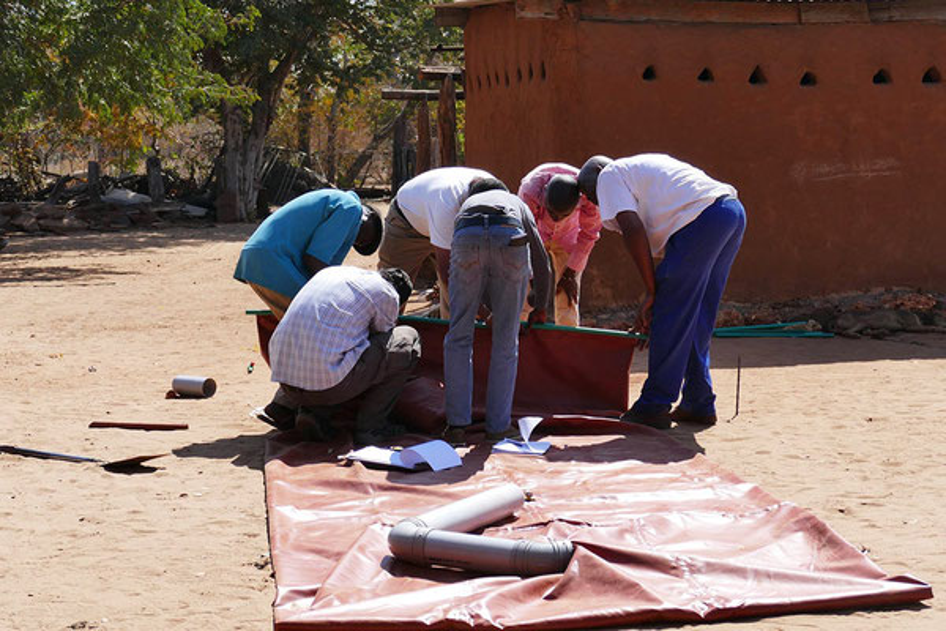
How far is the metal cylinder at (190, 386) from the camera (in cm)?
784.4
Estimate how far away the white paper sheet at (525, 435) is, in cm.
619.5
